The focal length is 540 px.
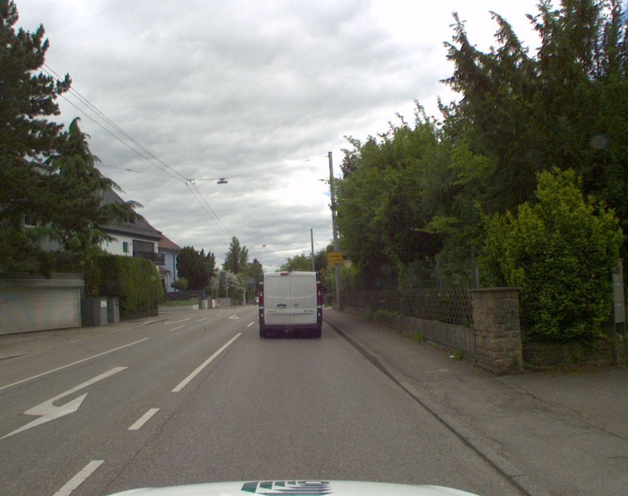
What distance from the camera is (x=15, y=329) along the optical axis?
21.8 metres

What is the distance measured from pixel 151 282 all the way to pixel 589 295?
95.9ft

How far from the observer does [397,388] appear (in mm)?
7788

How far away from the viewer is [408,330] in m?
13.7

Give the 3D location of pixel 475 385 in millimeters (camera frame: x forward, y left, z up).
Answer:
(7463, -2190, -1876)

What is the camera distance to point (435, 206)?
1423cm

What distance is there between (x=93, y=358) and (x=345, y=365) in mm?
6067

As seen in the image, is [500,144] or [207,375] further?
[500,144]

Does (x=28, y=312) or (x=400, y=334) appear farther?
(x=28, y=312)

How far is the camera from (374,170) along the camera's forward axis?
17365 mm

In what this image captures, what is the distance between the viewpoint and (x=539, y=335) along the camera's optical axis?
8539mm

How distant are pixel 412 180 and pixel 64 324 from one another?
58.2 ft

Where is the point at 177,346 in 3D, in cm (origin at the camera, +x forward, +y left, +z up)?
(1367, 357, -255)

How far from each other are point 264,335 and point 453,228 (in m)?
6.04

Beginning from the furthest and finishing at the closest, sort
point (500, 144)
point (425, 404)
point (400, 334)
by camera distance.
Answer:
point (400, 334) > point (500, 144) > point (425, 404)

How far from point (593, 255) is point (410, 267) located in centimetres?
588

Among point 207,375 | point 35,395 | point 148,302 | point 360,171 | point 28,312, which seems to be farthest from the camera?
point 148,302

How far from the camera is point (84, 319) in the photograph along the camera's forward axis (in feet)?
84.1

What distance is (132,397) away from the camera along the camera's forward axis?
7225mm

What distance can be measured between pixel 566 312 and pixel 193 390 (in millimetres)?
5729

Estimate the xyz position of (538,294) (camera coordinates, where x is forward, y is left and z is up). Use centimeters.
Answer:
(857, -345, -72)

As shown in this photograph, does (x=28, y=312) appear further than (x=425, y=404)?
Yes

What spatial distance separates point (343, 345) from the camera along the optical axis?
527 inches
